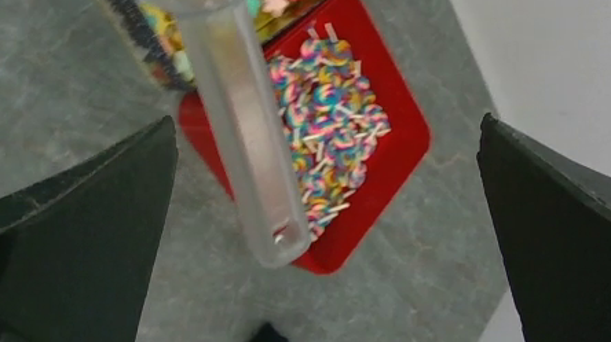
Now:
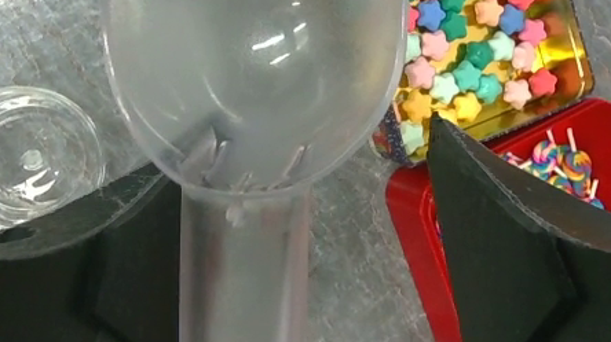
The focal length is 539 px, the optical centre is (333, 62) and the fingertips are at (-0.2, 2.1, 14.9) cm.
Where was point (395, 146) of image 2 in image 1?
[172, 75]
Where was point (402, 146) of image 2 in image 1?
[178, 74]
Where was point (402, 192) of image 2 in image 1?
[192, 116]
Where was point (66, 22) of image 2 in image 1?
out of view
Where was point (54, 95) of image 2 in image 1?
out of view
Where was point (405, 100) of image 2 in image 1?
[174, 32]
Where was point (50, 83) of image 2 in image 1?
out of view
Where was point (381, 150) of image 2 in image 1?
[162, 83]
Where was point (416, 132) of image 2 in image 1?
[187, 59]
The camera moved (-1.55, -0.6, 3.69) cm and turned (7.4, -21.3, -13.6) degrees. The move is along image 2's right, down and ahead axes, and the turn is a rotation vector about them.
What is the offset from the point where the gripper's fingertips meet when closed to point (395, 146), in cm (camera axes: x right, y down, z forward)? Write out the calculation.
Same point in image 1: (172, 75)
Lens distortion: small
Without the rotation = (172, 75) rotated by (-7.4, 21.3, 13.6) degrees = (368, 130)
Parallax in x = 368 - 395 = -27 px
Pixels from centre = 368 - 333 = 35 px
Depth = (focal length * move right - pixels from centre * move ahead) / parallax = (539 * (-1.55) - 35 * 3.69) / (-27) = (-835.45 - 129.15) / (-27) = -964.6 / (-27) = 35.7 cm
Right of the camera = (x - centre x) * depth / focal length = (395 - 333) * 35.7 / 539 = 4.1 cm
Down from the camera = (y - centre y) * depth / focal length = (146 - 62) * 35.7 / 539 = 5.6 cm
Offset = (right, down, depth) - fingertips = (4.1, 5.6, 35.7) - (-0.2, 2.1, 14.9) = (4.3, 3.5, 20.8) cm
Between the fingers? no
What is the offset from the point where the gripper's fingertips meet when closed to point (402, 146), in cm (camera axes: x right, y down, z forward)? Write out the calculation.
Same point in image 1: (178, 74)
Lens distortion: small
Without the rotation = (178, 74) rotated by (-7.4, 21.3, 13.6) degrees = (374, 130)
Parallax in x = 374 - 402 = -28 px
Pixels from centre = 374 - 333 = 41 px
Depth = (focal length * move right - pixels from centre * move ahead) / parallax = (539 * (-1.55) - 41 * 3.69) / (-28) = (-835.45 - 151.29) / (-28) = -986.74 / (-28) = 35.2 cm
Right of the camera = (x - centre x) * depth / focal length = (402 - 333) * 35.2 / 539 = 4.5 cm
Down from the camera = (y - centre y) * depth / focal length = (146 - 62) * 35.2 / 539 = 5.5 cm
Offset = (right, down, depth) - fingertips = (4.5, 5.5, 35.2) - (-0.2, 2.1, 14.9) = (4.7, 3.4, 20.3) cm
Between the fingers? no
